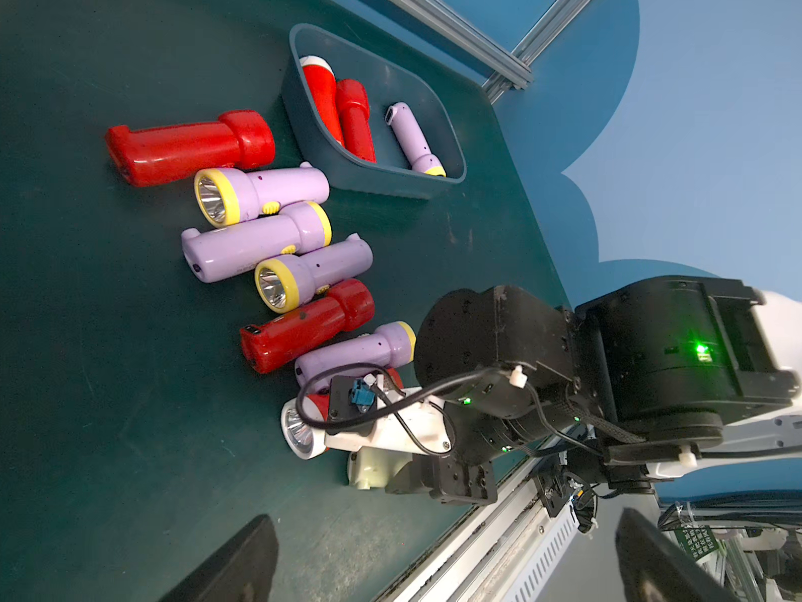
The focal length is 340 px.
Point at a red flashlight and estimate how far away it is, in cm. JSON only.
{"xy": [276, 342], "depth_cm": 27.5}
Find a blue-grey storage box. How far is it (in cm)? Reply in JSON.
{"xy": [393, 84], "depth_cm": 48.6}
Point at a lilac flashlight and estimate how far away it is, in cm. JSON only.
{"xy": [222, 252], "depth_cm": 26.4}
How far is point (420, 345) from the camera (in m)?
0.202
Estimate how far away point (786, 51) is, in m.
0.557
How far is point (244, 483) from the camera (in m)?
0.259
